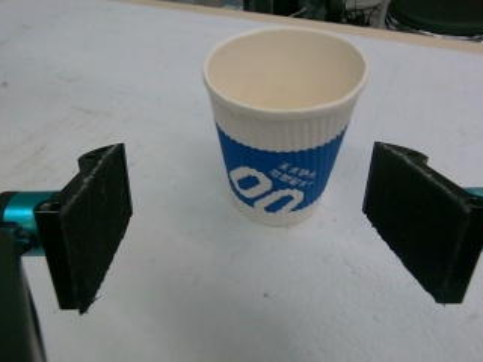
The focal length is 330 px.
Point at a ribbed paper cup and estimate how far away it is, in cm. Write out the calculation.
Location: (284, 73)
Edge pixels: (235, 202), (301, 29)
Size in pixels = sqrt((301 - 235)^2 + (202 - 29)^2) = 185 px
Actual size ≈ 10.1 cm
Distance = focal length * actual size / size in pixels = 330 * 10.1 / 185 = 18.0 cm
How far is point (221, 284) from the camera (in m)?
0.175
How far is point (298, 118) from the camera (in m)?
0.132
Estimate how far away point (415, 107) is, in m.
0.265
